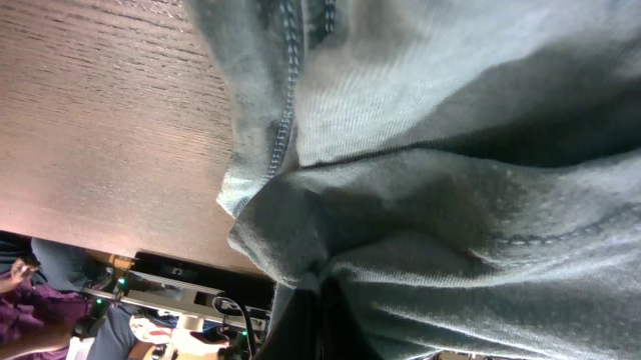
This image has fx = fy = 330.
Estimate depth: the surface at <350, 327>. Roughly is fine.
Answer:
6 centimeters
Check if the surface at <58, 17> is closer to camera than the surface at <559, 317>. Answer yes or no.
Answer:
Yes
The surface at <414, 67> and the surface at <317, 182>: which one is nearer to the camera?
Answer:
The surface at <414, 67>
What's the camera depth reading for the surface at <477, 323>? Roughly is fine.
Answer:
10 centimeters
